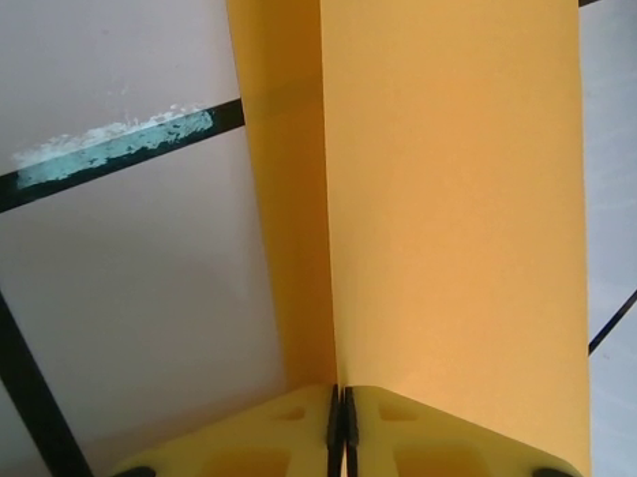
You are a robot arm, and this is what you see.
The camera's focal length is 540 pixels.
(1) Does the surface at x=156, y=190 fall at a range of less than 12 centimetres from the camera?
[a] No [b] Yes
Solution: b
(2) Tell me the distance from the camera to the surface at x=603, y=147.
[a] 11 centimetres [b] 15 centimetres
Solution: b
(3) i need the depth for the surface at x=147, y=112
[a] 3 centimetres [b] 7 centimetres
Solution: b
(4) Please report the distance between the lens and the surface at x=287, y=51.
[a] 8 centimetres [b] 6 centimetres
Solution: a
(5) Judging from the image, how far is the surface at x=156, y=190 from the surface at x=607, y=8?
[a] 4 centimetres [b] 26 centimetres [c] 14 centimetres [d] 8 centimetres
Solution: c
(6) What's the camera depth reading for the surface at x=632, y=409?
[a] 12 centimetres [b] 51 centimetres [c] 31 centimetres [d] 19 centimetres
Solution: d
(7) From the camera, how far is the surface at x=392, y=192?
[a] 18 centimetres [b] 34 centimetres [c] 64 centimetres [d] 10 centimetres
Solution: d
